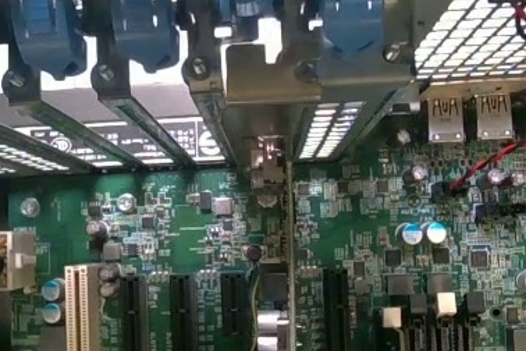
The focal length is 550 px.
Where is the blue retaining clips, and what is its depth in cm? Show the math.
Location: (144, 21)
Opposite edges: (115, 31), (174, 23)
Size in the image = √((174 - 115)² + (31 - 23)²) = 60 px
True size ≈ 1.2 cm
Distance from the camera = focal length · true size / size in the image = 550 · 1.2 / 60 = 11.0 cm
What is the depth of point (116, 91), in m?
0.122
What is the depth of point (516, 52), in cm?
16.0
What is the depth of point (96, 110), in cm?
13.9
